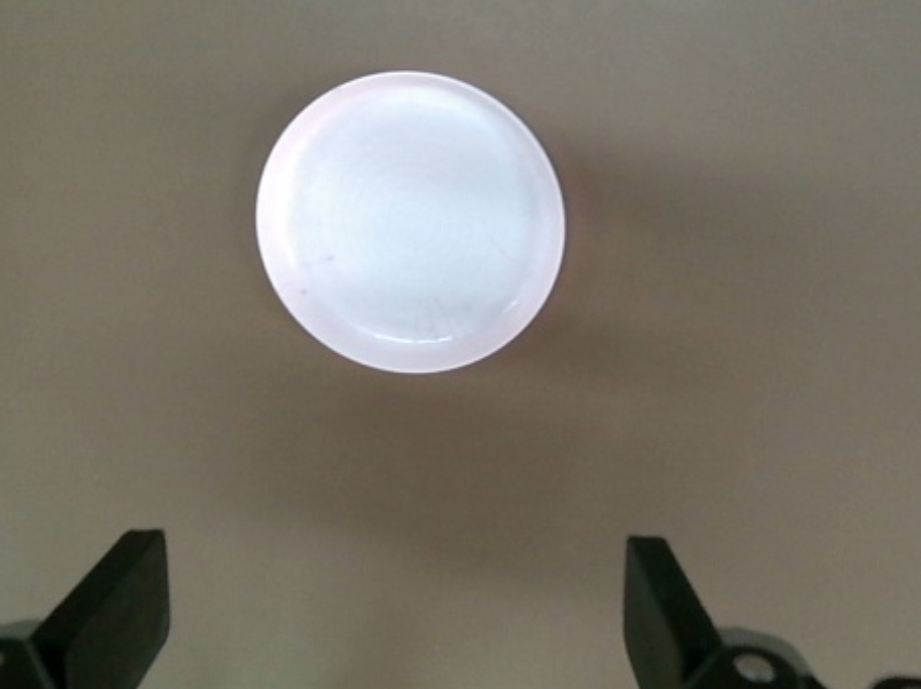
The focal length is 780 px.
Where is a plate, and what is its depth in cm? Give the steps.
Position in the image: (412, 216)
Edge pixels: (256, 222), (563, 222)
Apparent size = 563 - 256 = 307 px
Actual size ≈ 18.4 cm
Distance = focal length × actual size / apparent size = 780 × 18.4 / 307 = 46.7 cm
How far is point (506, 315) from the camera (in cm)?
47.9
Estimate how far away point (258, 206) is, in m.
0.47
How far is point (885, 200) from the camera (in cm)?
45.0
